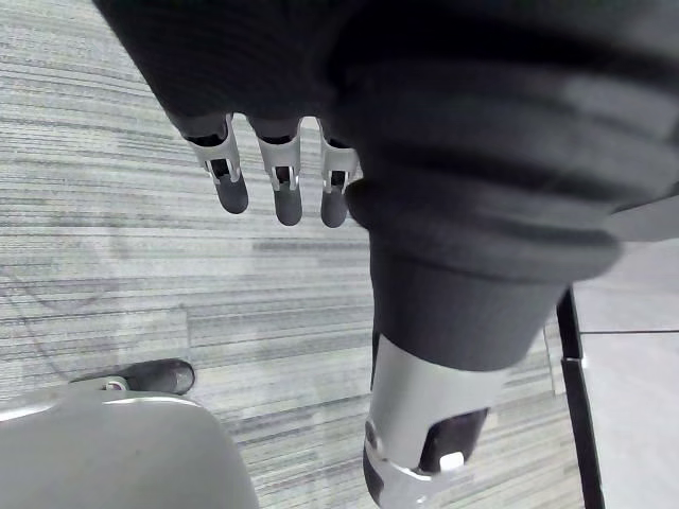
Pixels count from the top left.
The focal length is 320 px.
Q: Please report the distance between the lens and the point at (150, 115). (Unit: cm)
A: 63.2
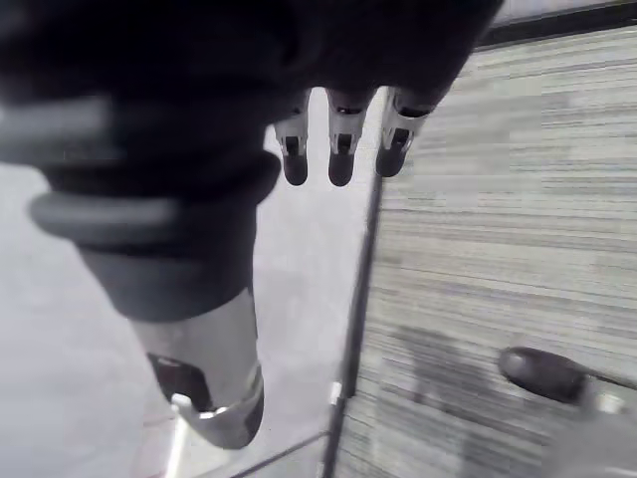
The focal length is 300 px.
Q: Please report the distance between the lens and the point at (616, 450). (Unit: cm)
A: 22.1
